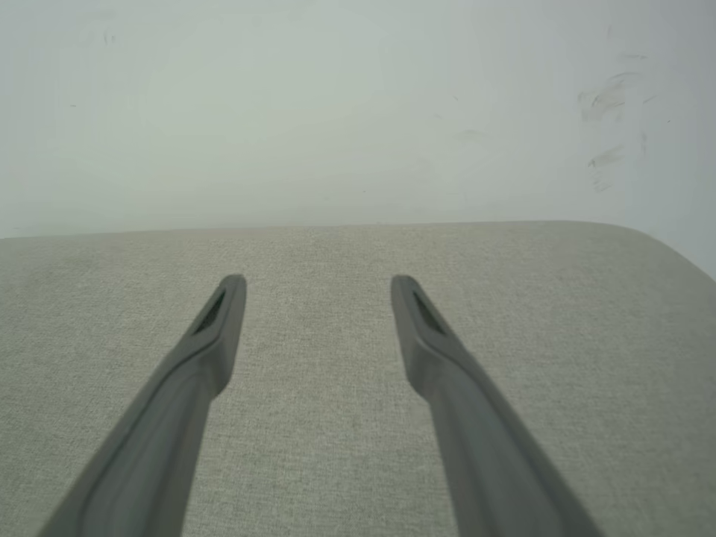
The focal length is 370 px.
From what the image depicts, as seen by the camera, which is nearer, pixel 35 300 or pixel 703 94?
pixel 35 300

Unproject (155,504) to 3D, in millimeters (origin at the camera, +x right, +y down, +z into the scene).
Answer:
(-32, 37, 53)

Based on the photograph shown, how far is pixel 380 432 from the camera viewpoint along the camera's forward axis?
0.757 feet

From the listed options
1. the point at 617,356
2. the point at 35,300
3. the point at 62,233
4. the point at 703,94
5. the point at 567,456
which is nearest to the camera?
the point at 567,456

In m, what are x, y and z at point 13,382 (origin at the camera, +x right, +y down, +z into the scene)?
(-0.274, 0.092, 0.251)

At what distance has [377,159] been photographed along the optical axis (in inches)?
23.72

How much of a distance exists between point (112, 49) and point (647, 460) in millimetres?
765

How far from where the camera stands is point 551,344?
0.968ft

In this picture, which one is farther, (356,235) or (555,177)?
(555,177)

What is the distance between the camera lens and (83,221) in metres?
0.67

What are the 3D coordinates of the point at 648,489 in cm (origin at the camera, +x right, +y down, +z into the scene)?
(15.9, 12.1, 21.0)

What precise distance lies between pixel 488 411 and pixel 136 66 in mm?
680

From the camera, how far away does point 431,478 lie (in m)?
0.21

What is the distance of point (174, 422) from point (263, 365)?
21.5 cm

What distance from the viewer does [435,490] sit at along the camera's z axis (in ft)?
0.68

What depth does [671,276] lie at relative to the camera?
0.38 m

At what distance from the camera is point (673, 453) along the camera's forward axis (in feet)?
0.74

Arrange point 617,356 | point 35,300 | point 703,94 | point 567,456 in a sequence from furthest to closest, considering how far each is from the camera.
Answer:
point 703,94
point 35,300
point 617,356
point 567,456

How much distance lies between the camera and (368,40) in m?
0.51

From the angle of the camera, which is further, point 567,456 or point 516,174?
point 516,174

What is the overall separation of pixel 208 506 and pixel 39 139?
0.73 metres

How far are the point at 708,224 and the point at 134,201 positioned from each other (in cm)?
101.9

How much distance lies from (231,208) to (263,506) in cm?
54.9
